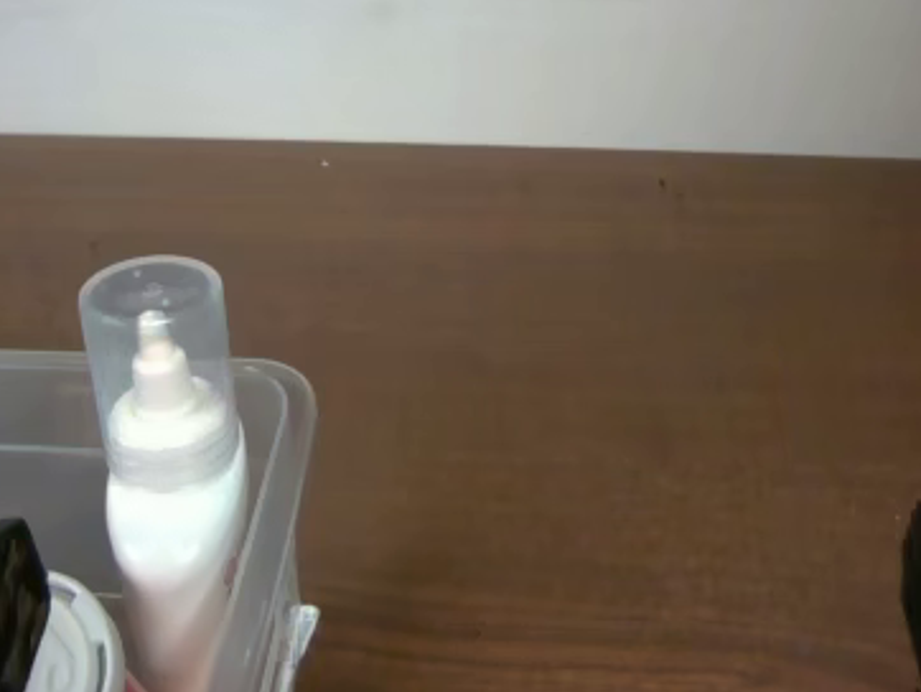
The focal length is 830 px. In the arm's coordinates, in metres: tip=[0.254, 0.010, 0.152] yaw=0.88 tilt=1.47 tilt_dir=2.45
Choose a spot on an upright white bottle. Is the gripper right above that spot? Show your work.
Upright white bottle: at (164, 482)
Where the gripper would land: below the image
Offset right in the image ~ -0.062 m
Offset up in the image ~ 0.068 m
Image right, in the arm's axes = (cos(yaw), sin(yaw)) = (cos(0.88), sin(0.88)) = (0.637, 0.771)
Image up, in the arm's axes = (-sin(yaw), cos(yaw)) = (-0.771, 0.637)
Move = offset right * image right + offset up * image up = -0.062 * (0.637, 0.771) + 0.068 * (-0.771, 0.637) = (-0.092, -0.004) m
Goal = tip + move = (0.254, 0.010) + (-0.092, -0.004) = (0.162, 0.006) m
Distance to move = sqrt((-0.092)**2 + (-0.004)**2) = 0.092 m
Lined up (within 0.02 m)? 0.092 >= 0.02, so no
